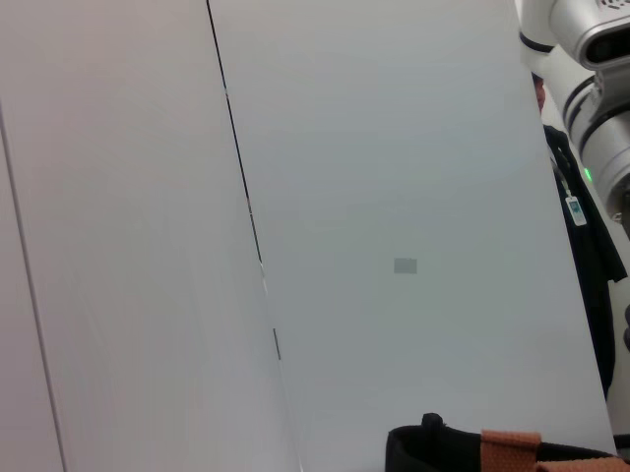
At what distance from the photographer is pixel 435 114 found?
799 mm

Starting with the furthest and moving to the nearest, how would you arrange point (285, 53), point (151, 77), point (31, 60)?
point (285, 53) > point (151, 77) > point (31, 60)

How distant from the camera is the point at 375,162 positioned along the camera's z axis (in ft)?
2.687

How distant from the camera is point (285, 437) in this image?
829 mm

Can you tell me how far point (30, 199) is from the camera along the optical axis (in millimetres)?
487

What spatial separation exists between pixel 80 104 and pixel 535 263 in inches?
22.10

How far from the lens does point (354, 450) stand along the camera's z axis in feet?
2.712

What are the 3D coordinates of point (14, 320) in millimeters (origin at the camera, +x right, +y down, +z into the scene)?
(-218, 61, 449)

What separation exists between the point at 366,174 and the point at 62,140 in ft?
1.349

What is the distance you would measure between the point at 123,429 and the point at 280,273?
364 mm

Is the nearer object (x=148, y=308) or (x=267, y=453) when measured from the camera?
(x=148, y=308)

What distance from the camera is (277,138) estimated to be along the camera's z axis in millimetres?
856

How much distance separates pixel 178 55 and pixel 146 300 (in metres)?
0.354

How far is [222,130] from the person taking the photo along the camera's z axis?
84.5 centimetres

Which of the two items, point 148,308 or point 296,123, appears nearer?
point 148,308

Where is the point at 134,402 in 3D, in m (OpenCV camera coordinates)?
(-0.158, 0.150, 0.549)

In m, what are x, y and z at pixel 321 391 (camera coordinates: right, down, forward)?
(0.018, 0.214, 0.837)

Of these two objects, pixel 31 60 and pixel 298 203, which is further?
pixel 298 203

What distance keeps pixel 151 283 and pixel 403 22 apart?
48.7 cm

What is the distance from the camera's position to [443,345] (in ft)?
2.608

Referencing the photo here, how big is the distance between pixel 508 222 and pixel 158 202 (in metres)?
0.435

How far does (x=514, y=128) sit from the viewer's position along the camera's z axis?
2.533 feet

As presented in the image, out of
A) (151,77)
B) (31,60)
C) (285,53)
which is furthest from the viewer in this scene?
(285,53)
